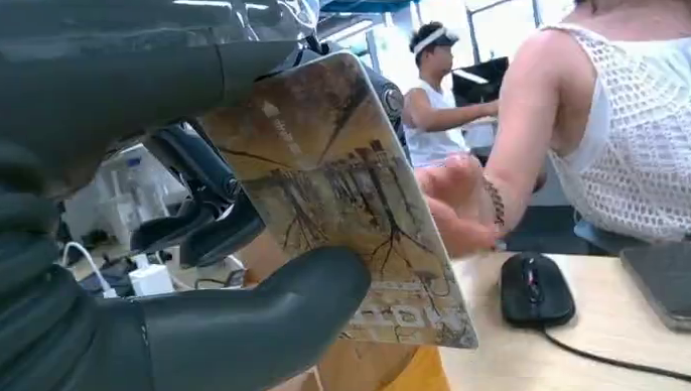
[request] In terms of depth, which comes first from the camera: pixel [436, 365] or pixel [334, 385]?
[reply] pixel [334, 385]
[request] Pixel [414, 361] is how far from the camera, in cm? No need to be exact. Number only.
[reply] 25
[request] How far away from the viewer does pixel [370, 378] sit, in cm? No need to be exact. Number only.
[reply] 23
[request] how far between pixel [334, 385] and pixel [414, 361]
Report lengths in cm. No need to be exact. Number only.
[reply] 6
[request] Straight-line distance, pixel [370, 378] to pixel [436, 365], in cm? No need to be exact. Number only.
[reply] 6
